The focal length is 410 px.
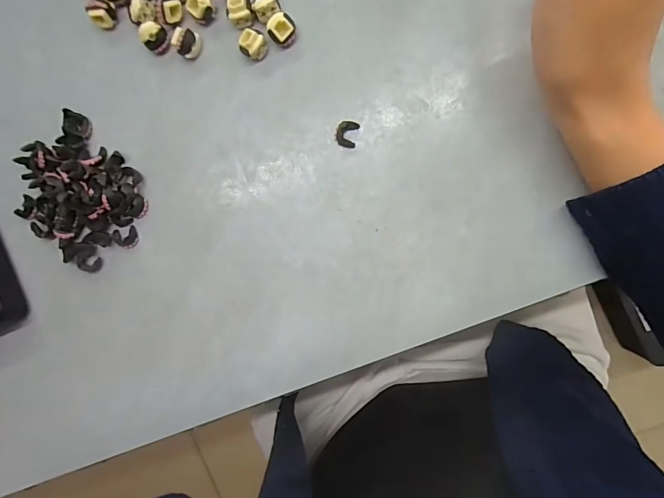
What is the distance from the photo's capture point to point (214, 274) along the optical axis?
26.8cm

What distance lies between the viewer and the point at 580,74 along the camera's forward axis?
0.595 feet

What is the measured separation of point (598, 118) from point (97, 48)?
295 mm

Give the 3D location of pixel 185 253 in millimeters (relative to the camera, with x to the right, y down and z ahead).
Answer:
(-96, 3, 269)

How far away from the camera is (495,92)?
9.44 inches

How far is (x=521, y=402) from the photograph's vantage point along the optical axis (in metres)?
0.28

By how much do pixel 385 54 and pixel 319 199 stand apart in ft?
0.32

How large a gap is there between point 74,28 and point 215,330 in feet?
0.71

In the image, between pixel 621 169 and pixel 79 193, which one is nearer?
pixel 621 169

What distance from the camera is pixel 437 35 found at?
0.24 metres

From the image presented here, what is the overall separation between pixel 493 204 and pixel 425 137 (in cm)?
5.8

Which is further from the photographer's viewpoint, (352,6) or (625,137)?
(352,6)

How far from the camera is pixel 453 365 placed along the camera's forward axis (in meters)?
0.42

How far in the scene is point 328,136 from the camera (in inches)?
10.05

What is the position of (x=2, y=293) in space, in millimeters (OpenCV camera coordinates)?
(-214, 29, 265)

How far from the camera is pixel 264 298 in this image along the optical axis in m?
0.27

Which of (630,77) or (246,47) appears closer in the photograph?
(630,77)

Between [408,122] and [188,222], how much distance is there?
154 mm

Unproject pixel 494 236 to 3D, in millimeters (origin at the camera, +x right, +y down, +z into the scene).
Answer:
(99, -8, 249)

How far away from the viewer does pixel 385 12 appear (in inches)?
9.76

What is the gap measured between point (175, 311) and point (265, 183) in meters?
0.10
